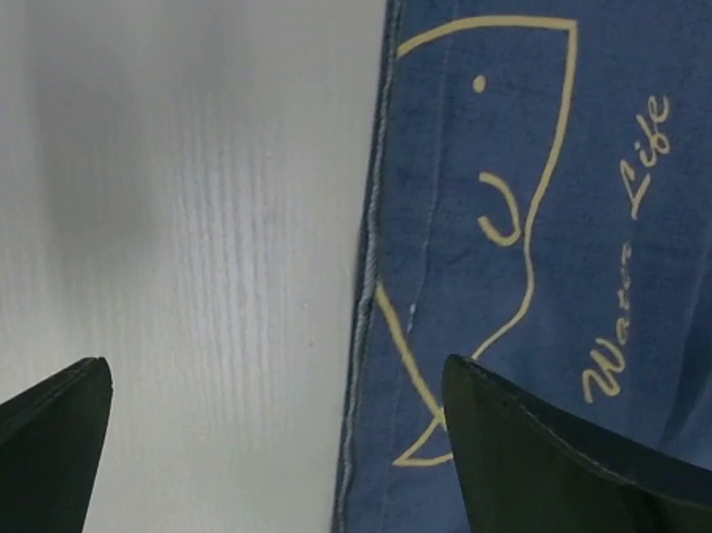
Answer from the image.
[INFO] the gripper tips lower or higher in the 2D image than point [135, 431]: Higher.
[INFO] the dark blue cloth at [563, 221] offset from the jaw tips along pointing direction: 133 millimeters.
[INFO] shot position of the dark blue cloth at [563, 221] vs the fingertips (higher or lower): Higher.
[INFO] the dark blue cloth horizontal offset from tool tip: Right 137 millimeters.
